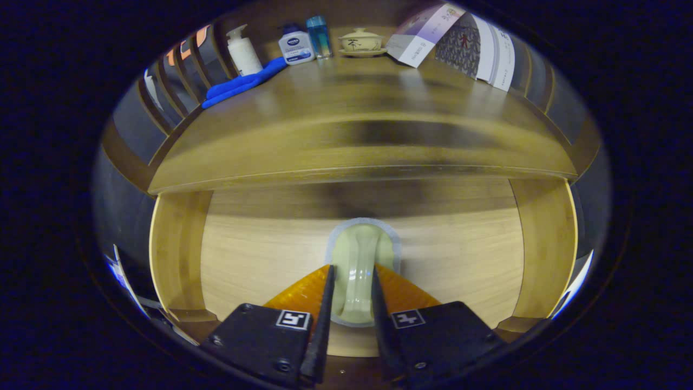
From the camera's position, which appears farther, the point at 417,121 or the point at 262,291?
the point at 262,291

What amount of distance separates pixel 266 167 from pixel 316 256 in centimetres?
11.6

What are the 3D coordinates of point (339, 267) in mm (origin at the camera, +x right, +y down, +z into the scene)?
(-10, 63, 129)

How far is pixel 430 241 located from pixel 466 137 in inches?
4.61

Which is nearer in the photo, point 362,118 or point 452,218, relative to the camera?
point 362,118

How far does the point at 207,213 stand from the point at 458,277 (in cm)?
34.6

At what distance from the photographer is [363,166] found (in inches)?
3.10

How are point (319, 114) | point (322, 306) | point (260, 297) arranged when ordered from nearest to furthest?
point (322, 306) < point (319, 114) < point (260, 297)

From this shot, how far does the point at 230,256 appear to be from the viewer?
16.8 cm

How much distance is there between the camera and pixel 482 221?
15.4cm

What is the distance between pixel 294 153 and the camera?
0.09 metres

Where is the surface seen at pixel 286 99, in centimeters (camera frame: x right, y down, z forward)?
(-6.0, -10.5, 12.6)

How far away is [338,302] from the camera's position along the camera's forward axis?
0.361 ft

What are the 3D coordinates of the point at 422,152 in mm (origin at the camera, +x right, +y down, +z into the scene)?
(35, -27, 80)

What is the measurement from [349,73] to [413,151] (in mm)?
152

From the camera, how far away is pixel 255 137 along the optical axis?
102 mm

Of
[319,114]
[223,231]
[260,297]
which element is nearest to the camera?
[319,114]

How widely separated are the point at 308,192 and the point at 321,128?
0.11 metres

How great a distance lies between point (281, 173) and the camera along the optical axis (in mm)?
83

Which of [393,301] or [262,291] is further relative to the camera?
[262,291]

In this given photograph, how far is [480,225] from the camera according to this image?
15.2cm

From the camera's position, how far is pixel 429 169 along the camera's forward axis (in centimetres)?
7.7
